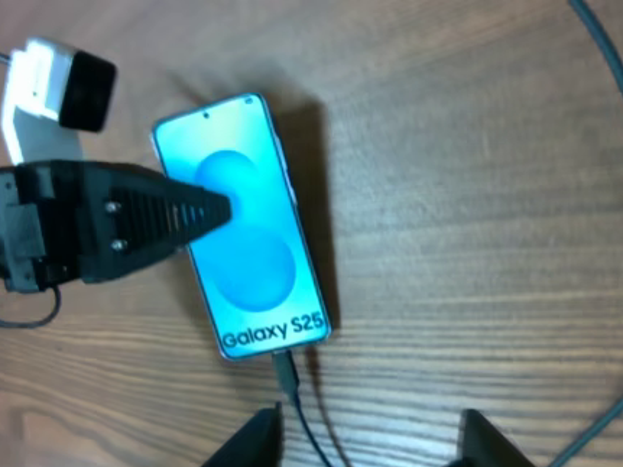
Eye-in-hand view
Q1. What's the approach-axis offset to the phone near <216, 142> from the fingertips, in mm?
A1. 195

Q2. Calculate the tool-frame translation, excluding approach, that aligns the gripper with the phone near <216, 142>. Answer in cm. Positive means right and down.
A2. [-8.8, -2.2]

